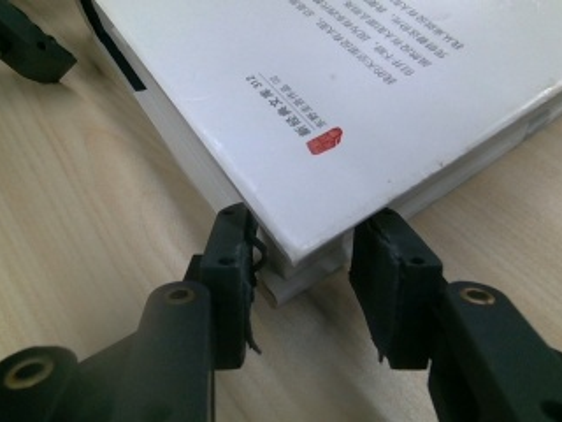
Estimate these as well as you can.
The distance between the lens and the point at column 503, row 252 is 12 cm.
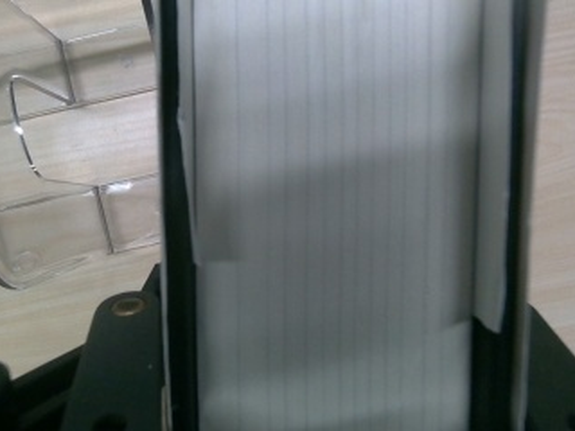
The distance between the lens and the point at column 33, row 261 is 24 cm.
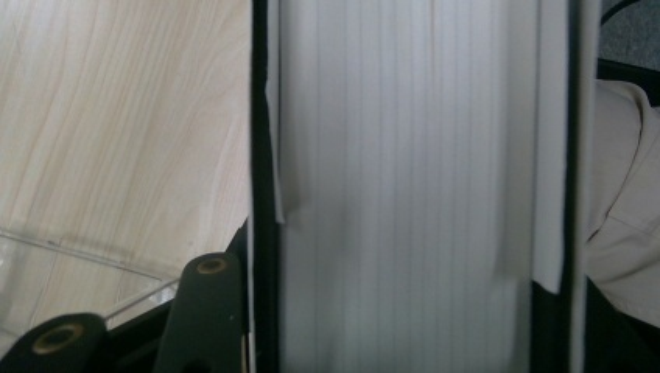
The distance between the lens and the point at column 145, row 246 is 25 cm.
